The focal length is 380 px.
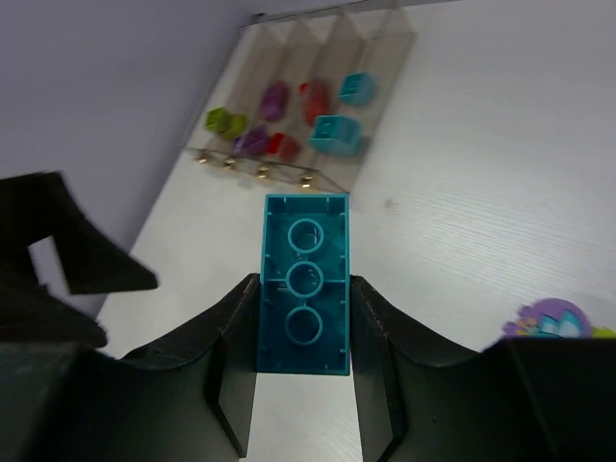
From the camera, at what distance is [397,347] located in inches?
2.96

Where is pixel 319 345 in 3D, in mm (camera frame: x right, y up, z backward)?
(5, -39, -128)

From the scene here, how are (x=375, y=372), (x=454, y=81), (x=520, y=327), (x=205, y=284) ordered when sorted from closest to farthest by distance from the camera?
(x=375, y=372) < (x=520, y=327) < (x=454, y=81) < (x=205, y=284)

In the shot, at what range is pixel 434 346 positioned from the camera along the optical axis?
0.248ft

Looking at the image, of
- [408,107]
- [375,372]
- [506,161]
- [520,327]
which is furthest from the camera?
[408,107]

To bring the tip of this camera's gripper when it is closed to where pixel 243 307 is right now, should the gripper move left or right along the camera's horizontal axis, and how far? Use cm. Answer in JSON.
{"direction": "left", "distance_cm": 1.7}

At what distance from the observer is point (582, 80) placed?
32.4 centimetres

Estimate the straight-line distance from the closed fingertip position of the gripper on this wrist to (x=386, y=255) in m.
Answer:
0.25

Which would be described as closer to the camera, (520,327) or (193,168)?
(520,327)

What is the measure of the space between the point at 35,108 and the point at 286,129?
1.330ft

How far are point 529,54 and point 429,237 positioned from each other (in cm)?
20.2

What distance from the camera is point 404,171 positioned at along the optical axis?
40.4 cm

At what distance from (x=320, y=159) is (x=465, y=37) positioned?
212 mm

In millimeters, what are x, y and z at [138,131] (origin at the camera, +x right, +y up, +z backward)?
(-312, 183, -706)

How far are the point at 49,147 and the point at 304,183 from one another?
1.540ft

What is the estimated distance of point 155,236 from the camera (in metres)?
0.68

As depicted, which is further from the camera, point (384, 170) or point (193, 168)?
point (193, 168)

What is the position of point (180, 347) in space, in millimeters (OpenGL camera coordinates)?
(-26, -25, -78)

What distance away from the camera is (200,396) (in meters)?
0.07

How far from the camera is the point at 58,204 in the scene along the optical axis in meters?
0.28

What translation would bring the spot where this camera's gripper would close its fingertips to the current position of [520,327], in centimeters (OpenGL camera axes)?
(15.1, -4.8, -11.4)

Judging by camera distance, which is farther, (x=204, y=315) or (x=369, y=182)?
(x=369, y=182)

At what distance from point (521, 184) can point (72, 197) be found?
0.37 m

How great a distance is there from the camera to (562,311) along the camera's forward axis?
0.826 ft

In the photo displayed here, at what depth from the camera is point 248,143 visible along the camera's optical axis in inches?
20.89

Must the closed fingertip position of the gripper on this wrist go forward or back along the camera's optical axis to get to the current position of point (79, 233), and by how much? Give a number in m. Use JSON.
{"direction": "forward", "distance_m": 0.140}

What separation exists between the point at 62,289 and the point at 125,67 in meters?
0.42
